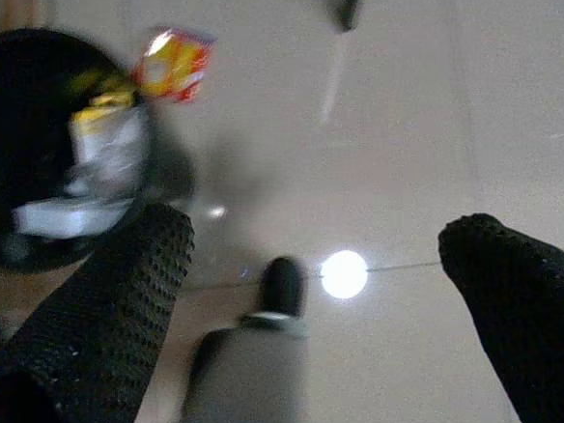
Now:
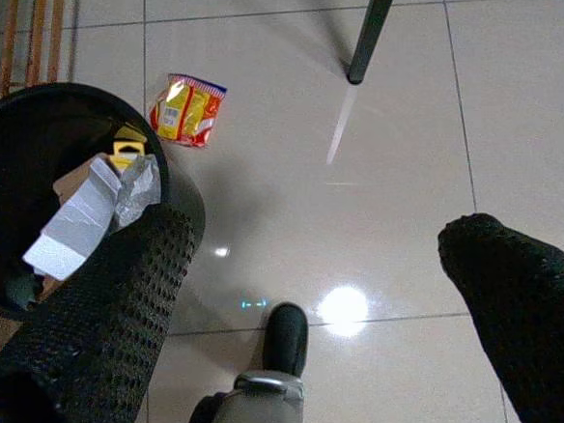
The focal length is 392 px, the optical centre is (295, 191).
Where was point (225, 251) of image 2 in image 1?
[222, 211]
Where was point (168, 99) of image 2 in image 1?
[153, 53]
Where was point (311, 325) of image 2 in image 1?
[309, 278]
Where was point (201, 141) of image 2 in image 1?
[189, 96]
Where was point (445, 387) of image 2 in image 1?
[441, 332]
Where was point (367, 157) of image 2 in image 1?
[361, 108]
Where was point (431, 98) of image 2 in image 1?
[427, 44]
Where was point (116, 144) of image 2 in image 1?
[102, 101]
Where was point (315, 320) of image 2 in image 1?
[312, 272]
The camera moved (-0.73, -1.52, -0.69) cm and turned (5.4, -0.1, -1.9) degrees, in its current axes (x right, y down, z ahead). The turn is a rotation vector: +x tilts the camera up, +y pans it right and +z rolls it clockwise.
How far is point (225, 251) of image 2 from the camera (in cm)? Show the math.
In image 1: (222, 211)
Lens distortion: small
With the camera's turn undone = (222, 211) rotated by (-5.4, 0.1, 1.9) degrees = (221, 246)
Parallax in y = 246 - 251 = -5 px, too small to triangulate
Estimated depth: about 65.5 cm
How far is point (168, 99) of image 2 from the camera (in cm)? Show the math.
In image 1: (153, 53)
Lens distortion: small
With the camera's turn undone = (153, 53) rotated by (-5.4, 0.1, 1.9) degrees = (162, 89)
Parallax in y = 89 - 99 = -10 px
Pixels from centre = 89 - 191 = -102 px
Depth = (focal length * move down - pixels from centre * move ahead) / parallax = (392 * (-1.52) - (-102) * (-0.69)) / (-10) = (-595.84 - 70.38) / (-10) = -666.22 / (-10) = 66.6 cm
